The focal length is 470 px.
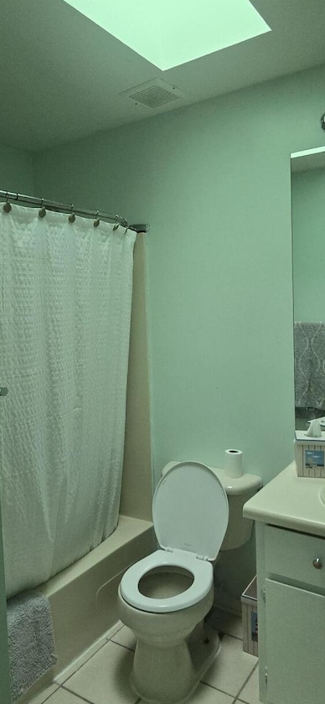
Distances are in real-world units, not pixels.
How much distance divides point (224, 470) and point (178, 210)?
1270mm

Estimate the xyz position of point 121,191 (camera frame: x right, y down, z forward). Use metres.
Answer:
(-0.22, -0.85, 2.45)

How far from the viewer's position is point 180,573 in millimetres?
2043

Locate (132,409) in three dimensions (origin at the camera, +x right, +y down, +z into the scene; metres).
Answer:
(-0.16, 0.31, 2.52)

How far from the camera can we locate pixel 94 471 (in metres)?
2.22

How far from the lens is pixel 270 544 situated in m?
1.59

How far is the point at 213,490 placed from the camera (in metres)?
2.09

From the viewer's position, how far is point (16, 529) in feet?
5.87

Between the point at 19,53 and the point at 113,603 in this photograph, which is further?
the point at 113,603

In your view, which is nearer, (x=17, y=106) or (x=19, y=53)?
(x=19, y=53)

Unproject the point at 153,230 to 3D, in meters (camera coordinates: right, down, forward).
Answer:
(-0.05, -0.62, 2.38)

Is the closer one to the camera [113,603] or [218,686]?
[218,686]

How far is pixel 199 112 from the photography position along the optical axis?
85.0 inches

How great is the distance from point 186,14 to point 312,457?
1759 mm

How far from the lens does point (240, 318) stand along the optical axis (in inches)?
84.8

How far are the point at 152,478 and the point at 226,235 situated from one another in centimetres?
130

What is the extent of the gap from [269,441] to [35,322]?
1.15 metres

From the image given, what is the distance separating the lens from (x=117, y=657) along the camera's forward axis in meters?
2.01

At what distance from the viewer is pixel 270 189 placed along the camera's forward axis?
2015 mm

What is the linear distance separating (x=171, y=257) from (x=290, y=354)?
0.76 metres

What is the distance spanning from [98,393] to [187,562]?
0.83m
